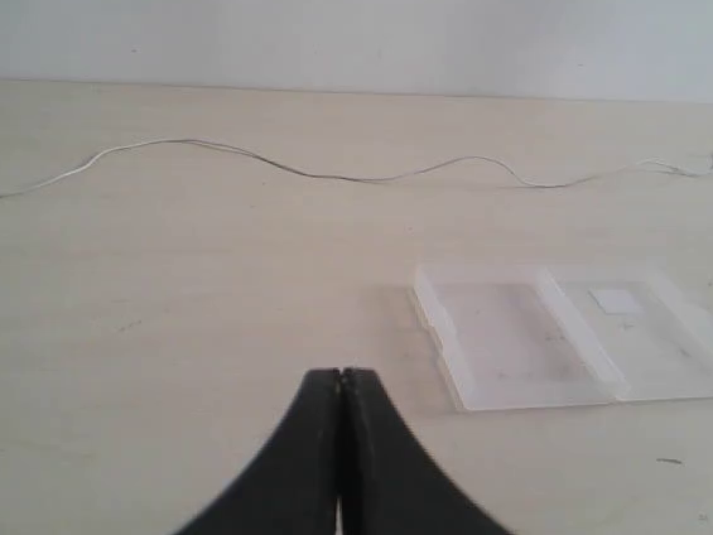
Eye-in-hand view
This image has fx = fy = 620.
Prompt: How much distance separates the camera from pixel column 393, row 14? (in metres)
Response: 0.62 metres.

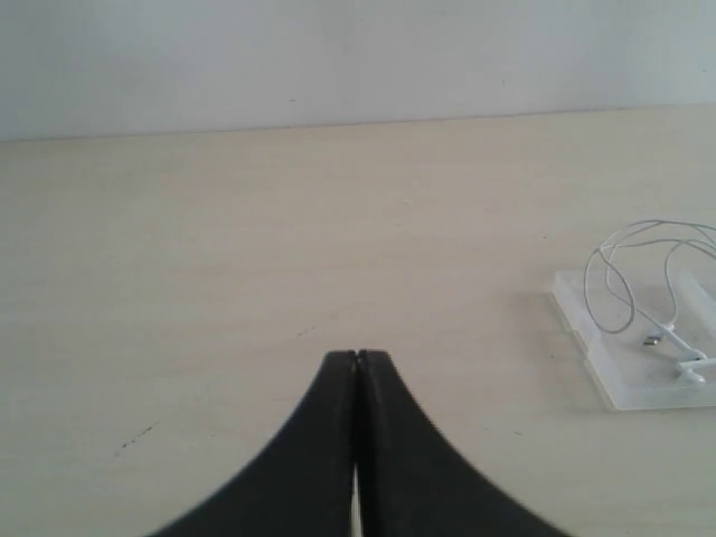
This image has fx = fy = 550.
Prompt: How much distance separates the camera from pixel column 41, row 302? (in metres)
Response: 0.40 metres.

